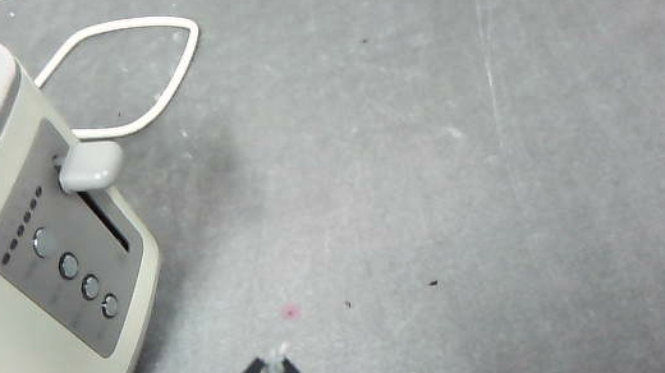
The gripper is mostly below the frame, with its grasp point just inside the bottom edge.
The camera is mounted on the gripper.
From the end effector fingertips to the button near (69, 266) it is 18.7 centimetres.
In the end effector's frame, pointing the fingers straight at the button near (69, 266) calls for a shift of 10.5 centimetres to the left and 3.6 centimetres down.
